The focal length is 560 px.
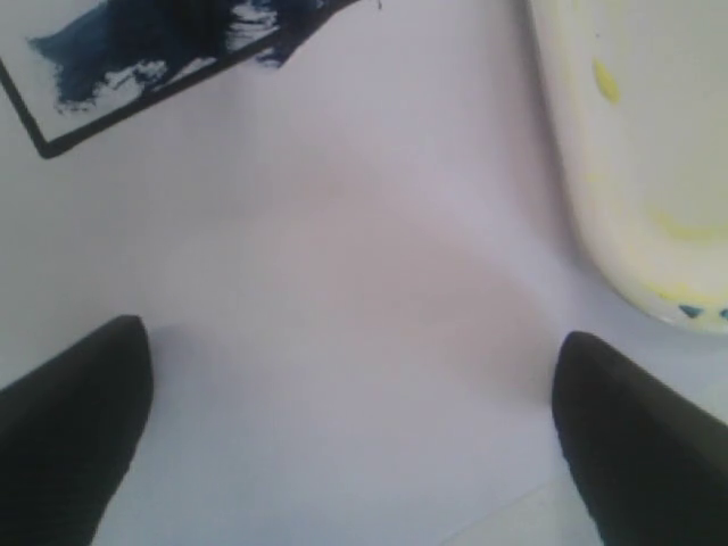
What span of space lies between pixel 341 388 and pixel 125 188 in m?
0.066

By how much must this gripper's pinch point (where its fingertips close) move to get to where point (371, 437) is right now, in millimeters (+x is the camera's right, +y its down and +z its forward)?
(3, 12, 11)

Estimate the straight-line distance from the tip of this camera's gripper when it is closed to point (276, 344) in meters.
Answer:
0.023

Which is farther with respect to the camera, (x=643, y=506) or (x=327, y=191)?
(x=327, y=191)

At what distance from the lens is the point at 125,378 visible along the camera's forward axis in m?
0.107

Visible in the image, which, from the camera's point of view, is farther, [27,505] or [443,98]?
[443,98]

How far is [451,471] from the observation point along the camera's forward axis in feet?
0.434

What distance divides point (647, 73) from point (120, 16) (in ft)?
0.392

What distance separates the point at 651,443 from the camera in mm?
88

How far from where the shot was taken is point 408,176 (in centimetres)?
13.0

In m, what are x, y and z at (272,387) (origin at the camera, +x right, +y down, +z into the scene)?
(-0.021, 0.032, 0.130)

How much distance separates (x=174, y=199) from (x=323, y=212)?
3.3 centimetres

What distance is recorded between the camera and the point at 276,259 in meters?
0.127

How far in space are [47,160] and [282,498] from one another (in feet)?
0.302

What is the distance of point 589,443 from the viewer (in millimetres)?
107

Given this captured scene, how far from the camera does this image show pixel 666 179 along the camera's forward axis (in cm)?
13.1

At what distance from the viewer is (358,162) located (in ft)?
0.420

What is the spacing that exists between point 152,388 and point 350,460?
0.047 meters

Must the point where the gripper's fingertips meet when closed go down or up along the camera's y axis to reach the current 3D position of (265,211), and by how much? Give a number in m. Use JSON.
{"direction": "up", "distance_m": 0.040}

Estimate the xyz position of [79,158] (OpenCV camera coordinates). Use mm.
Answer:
(-62, -20, 124)

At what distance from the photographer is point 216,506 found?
0.424 ft

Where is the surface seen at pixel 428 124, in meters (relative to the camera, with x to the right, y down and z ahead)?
(0.015, -0.029, 0.129)

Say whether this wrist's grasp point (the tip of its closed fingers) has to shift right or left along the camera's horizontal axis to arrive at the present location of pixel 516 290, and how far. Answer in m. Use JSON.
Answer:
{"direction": "right", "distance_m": 0.037}

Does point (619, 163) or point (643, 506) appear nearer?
point (643, 506)

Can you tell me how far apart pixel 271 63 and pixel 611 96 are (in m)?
0.078
